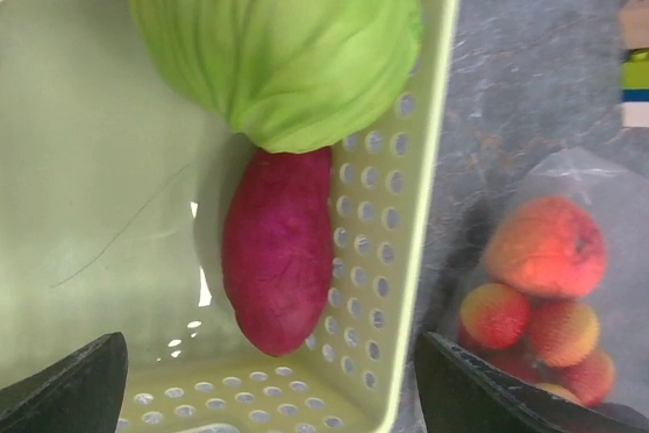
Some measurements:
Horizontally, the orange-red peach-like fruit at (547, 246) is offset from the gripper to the right.
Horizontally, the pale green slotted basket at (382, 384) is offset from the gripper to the right.
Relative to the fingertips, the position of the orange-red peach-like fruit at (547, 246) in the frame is higher.
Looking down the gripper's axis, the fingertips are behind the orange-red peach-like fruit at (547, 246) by 11.3 centimeters.
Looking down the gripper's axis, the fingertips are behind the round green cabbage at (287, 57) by 5.6 centimeters.
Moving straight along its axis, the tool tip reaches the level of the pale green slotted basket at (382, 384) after 2.4 centimeters.
